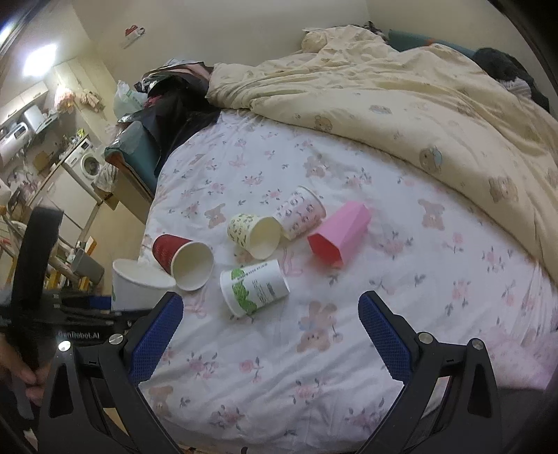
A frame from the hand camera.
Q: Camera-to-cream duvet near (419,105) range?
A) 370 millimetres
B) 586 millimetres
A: A
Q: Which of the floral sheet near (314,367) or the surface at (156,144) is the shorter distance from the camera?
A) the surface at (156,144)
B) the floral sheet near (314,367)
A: B
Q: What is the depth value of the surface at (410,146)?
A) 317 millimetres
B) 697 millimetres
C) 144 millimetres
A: A
